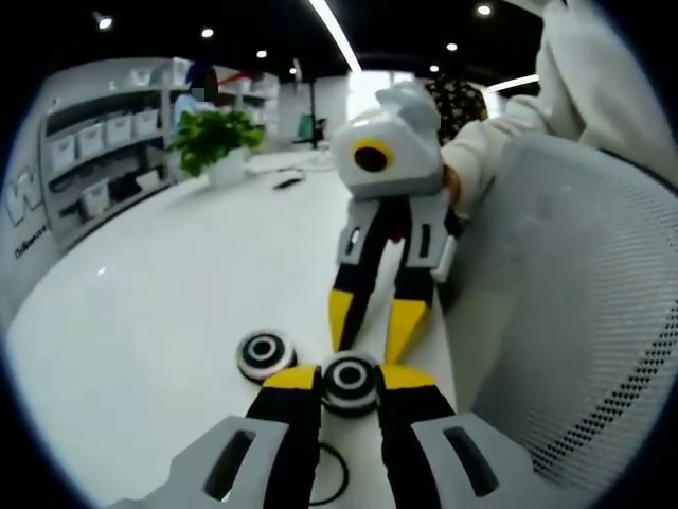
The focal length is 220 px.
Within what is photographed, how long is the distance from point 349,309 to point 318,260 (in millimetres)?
122

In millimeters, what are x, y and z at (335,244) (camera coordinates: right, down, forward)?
(-13, -20, 298)

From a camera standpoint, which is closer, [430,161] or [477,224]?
[430,161]

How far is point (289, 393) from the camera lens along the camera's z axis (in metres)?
0.078

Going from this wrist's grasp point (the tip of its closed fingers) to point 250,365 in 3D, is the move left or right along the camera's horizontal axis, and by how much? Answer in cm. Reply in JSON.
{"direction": "left", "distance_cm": 6.4}

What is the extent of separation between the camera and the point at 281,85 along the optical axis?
375.4 centimetres

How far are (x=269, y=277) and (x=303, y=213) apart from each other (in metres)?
0.191

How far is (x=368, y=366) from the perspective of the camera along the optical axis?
128mm

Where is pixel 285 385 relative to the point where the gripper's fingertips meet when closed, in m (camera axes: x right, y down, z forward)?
(-0.029, -0.004, -0.031)

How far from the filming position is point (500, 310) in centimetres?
14.3

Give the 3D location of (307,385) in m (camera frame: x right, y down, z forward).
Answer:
(-0.016, 0.055, 0.087)

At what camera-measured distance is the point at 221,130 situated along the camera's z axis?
0.536 m

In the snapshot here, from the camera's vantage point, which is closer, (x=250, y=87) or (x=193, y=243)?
(x=193, y=243)

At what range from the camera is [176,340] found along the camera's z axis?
0.503ft

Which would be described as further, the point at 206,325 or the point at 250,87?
the point at 250,87

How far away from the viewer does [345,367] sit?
12.7 centimetres

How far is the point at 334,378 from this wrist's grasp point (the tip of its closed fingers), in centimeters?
1.6

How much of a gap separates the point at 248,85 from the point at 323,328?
392.6 centimetres

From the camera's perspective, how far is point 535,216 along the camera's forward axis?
0.130 metres

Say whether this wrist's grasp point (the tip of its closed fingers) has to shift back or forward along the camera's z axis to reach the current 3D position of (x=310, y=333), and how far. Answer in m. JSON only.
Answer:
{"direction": "forward", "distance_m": 0.058}

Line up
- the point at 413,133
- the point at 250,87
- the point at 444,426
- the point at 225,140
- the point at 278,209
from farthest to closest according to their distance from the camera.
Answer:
1. the point at 250,87
2. the point at 225,140
3. the point at 278,209
4. the point at 413,133
5. the point at 444,426

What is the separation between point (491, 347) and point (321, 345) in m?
0.133

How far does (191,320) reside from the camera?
0.176 m

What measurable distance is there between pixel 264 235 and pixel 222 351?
207 mm

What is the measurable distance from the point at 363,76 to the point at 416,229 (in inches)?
216.37

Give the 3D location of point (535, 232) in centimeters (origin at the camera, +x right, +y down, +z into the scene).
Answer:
(14.7, -2.1, 12.7)

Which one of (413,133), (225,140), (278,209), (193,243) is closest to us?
(413,133)
